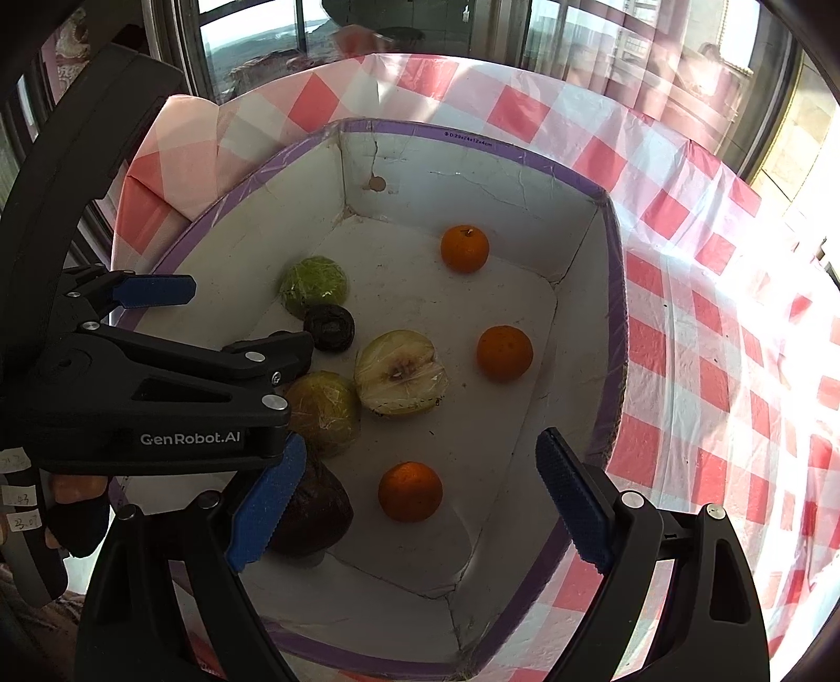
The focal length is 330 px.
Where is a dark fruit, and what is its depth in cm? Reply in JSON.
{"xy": [331, 325], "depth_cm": 23.8}
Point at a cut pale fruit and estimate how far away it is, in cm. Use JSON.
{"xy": [400, 377], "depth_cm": 21.1}
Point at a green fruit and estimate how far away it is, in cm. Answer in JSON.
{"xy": [316, 280], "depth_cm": 24.9}
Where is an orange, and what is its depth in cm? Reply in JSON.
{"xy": [409, 489], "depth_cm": 17.5}
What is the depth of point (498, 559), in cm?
14.1
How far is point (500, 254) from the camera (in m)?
0.298
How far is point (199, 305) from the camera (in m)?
0.194
